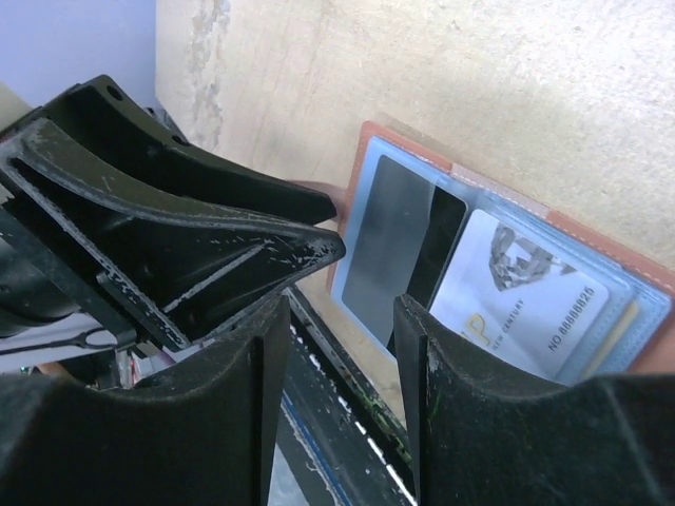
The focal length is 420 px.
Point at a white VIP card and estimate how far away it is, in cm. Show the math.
Pixel: (509, 295)
Edges: (451, 260), (582, 337)
Apparent size = sqrt((582 - 451)**2 + (337 - 260)**2) = 152 px
Physical size ~ 5.3 cm
Distance = focal length * physical size / apparent size = 420 * 5.3 / 152 = 14.6 cm
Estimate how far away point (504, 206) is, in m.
0.146
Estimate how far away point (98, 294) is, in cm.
15.6
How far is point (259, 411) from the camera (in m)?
0.092
